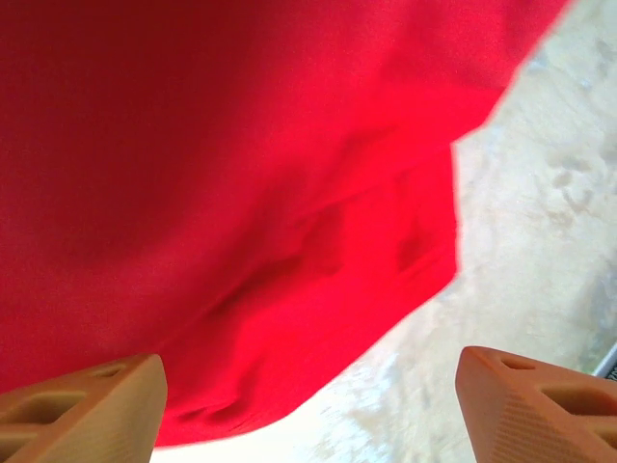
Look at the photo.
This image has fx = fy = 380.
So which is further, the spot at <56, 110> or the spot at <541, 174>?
The spot at <541, 174>.
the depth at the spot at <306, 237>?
6.8 inches.
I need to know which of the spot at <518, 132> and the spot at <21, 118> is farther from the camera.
The spot at <518, 132>.
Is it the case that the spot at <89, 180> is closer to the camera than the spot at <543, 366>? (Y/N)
N.
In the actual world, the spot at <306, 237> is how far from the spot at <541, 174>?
6.6 inches.
